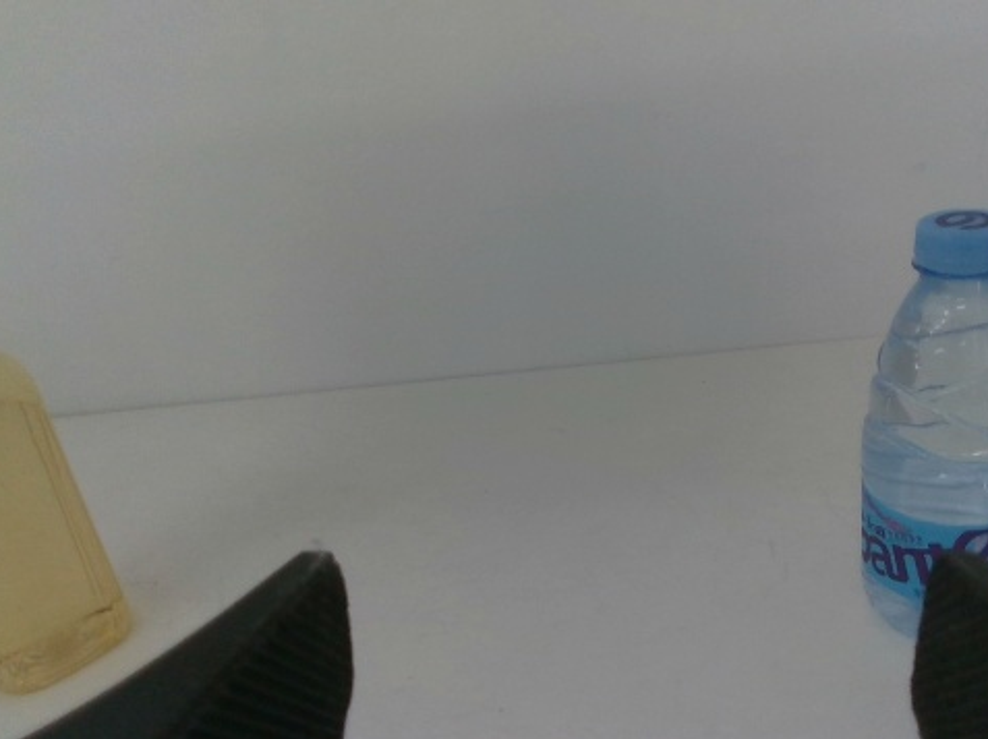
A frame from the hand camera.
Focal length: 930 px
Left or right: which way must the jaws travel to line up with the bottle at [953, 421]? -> right
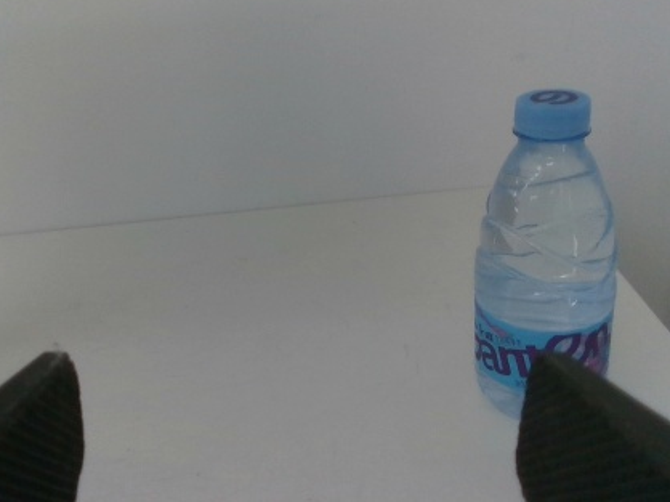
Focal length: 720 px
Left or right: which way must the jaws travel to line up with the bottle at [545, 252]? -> right
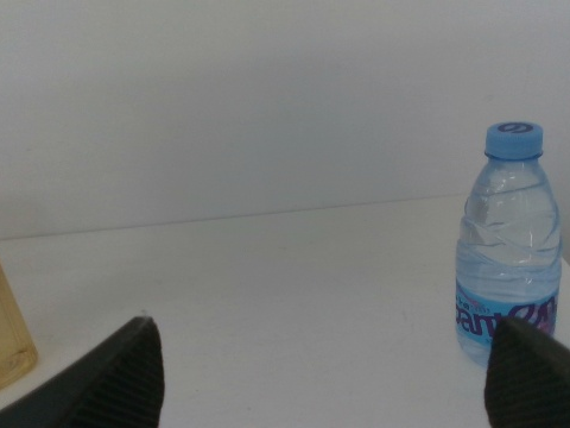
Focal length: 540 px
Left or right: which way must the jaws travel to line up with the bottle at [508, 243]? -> right
